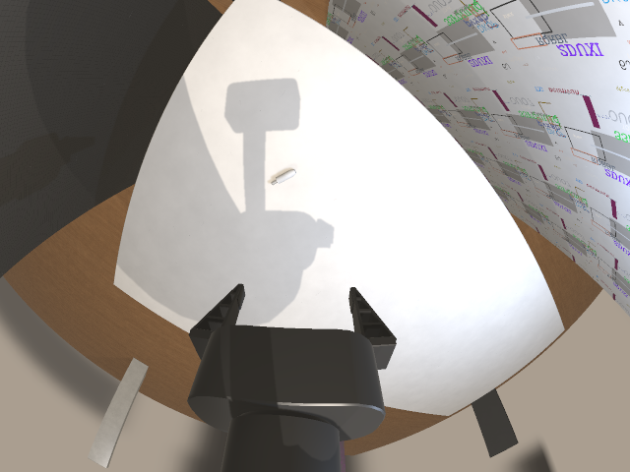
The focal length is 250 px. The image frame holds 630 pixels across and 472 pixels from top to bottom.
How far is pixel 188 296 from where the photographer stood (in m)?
0.515

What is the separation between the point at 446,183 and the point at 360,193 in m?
0.158

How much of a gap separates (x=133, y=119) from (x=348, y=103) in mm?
690

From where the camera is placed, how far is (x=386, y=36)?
0.657 meters

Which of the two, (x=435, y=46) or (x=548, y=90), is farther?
(x=435, y=46)

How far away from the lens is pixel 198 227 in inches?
17.05

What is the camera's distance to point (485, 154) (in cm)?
94.9

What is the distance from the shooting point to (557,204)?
623 mm

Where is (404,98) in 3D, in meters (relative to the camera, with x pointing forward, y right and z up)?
(0.330, 0.138, 0.212)

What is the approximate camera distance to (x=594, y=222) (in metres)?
0.436

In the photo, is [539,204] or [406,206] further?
[539,204]

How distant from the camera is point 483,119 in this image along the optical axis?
2.244 feet

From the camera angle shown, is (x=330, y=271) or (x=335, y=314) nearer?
(x=330, y=271)

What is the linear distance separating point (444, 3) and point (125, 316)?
2.959 m

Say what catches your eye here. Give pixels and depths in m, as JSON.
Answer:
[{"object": "plug", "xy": [284, 176], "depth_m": 0.380}]

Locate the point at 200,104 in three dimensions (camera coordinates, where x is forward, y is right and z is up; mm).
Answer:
(331, -183, 209)

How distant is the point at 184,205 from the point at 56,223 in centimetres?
50.6

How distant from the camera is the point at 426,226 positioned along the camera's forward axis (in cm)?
43.2
